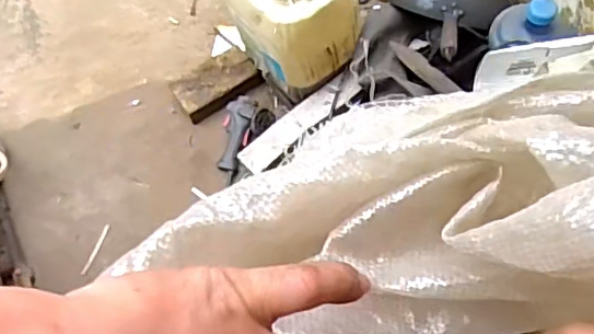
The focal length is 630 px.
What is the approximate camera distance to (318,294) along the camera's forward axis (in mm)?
212

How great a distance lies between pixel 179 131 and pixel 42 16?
69.2cm

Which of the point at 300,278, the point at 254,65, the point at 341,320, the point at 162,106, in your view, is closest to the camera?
the point at 300,278

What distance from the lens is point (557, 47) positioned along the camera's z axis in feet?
3.76

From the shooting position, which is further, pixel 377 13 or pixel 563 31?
pixel 377 13

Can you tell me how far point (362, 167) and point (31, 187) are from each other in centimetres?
161.3

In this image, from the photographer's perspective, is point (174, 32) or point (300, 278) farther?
point (174, 32)

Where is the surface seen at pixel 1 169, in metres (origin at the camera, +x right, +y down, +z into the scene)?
(-0.752, 0.005, 1.613)

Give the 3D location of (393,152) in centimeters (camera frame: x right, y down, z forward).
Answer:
(3.9, -0.6, 24.9)

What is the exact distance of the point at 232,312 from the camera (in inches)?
7.84

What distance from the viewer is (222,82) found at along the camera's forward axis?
1.58m

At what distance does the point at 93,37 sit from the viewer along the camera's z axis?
6.284 feet

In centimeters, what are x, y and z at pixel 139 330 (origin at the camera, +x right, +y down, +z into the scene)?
(-4.3, 4.5, 17.4)

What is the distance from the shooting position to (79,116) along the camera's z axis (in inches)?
68.45

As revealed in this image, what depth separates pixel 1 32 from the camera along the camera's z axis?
1997mm

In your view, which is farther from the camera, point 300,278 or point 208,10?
point 208,10

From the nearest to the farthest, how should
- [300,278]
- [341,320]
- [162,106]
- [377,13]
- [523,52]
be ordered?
[300,278] → [341,320] → [523,52] → [377,13] → [162,106]

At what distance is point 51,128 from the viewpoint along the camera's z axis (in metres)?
1.69

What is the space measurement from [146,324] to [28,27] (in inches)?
79.95

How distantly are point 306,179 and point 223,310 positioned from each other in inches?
2.65

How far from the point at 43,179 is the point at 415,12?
106.9 centimetres

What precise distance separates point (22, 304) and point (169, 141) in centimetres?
157.9

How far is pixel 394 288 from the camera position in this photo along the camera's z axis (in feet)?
0.84
